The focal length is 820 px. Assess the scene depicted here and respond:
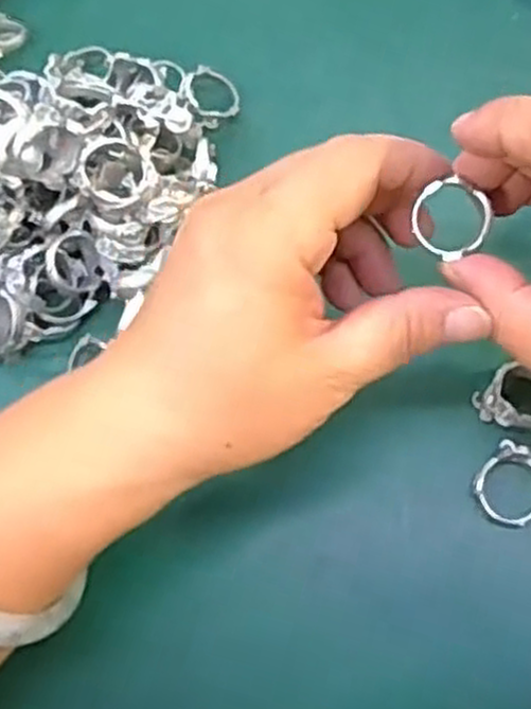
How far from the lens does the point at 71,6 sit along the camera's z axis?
388 millimetres

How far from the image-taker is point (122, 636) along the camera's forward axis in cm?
31.3

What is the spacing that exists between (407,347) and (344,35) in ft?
0.65

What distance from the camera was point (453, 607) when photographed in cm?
29.6

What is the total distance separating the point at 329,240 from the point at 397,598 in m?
0.14

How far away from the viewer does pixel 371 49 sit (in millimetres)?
364

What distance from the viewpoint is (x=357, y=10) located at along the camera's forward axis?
371mm

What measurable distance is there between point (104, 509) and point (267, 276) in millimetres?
79

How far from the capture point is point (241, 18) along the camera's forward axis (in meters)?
0.38

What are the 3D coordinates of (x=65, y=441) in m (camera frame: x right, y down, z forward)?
(-0.053, 0.022, 0.240)

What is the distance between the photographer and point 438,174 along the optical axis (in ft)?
0.79

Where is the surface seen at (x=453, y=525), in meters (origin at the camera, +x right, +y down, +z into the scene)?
(0.070, 0.061, 0.302)

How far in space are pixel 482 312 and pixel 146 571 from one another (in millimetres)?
159

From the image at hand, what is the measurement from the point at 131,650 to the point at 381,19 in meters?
0.28

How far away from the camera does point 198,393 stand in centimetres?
22.4

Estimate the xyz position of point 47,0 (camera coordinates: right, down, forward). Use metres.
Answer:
(-0.103, -0.169, 0.389)

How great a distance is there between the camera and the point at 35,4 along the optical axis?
38.9 cm
